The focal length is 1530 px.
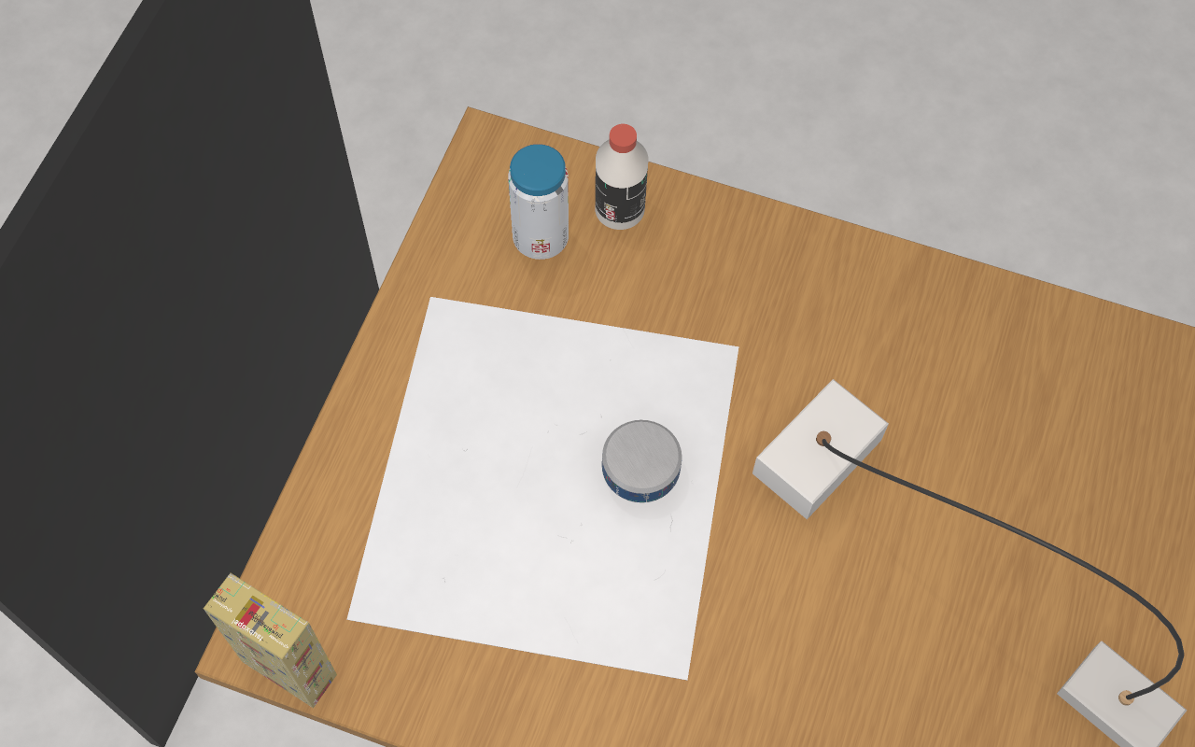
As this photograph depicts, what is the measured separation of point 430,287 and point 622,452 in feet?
1.021

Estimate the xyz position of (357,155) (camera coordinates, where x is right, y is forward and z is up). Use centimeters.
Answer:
(-40.5, 256.6, 36.7)

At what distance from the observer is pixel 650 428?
1634mm

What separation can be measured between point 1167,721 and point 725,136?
1359 millimetres

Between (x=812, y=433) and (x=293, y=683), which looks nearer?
(x=293, y=683)

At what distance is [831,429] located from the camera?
1621 mm

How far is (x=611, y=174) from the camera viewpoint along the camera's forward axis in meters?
1.690

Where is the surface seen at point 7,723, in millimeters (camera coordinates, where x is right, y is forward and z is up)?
(-829, 2140, -491)

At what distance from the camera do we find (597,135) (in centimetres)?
258.9

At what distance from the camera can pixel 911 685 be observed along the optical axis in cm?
155.0

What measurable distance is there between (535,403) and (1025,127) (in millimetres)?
1303

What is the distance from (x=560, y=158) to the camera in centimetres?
165.0

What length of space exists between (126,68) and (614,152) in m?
0.523

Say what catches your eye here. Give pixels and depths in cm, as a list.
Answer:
- jar [539, 201]: 164.9 cm
- can [641, 460]: 161.7 cm

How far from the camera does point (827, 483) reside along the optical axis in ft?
5.229

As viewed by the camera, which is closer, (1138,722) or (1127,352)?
(1138,722)

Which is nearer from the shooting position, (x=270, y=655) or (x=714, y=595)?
(x=270, y=655)

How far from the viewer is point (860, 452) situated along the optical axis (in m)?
1.611
